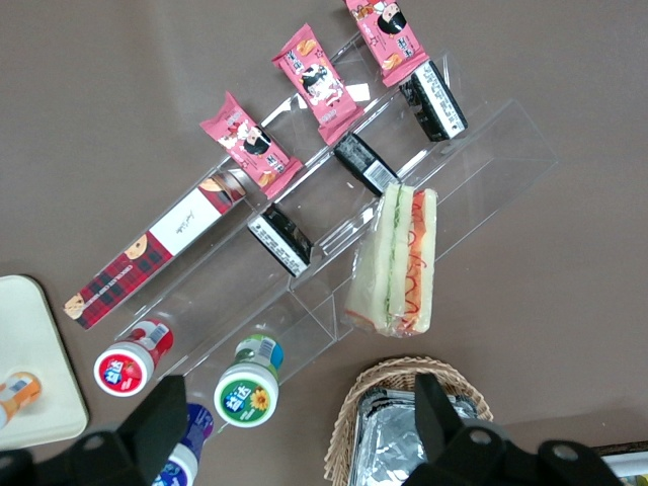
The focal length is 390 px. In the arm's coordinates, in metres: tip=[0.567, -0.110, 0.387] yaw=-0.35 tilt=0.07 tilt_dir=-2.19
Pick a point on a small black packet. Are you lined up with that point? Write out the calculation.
Small black packet: pixel (366, 164)
Where the gripper would land: (327, 226)
Gap right in the picture ≈ 0.043 m
Gap up in the picture ≈ 0.084 m
Picture right, in the arm's axes = (cos(yaw), sin(yaw)) = (cos(-0.35), sin(-0.35)) = (0.939, -0.343)
Picture up, in the arm's axes = (-sin(yaw), cos(yaw)) = (0.343, 0.939)
Move = gap right * picture right + gap up * picture up = 0.043 * (0.939, -0.343) + 0.084 * (0.343, 0.939) = (0.069, 0.064) m
Goal = tip + move = (0.567, -0.110) + (0.069, 0.064) = (0.636, -0.046) m
Length of the move = sqrt(0.069^2 + 0.064^2) = 0.094 m
Lined up (within 0.02 m)? 0.094 >= 0.02, so no
